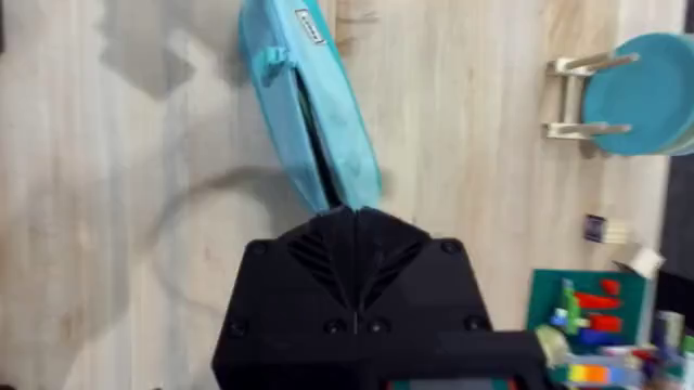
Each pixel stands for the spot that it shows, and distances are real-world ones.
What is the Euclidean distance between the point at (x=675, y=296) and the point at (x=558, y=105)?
123.3 cm.
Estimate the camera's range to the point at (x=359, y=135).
33.1 cm.
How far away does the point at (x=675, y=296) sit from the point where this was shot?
126.7 cm.
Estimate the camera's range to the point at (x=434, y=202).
42.6 cm.
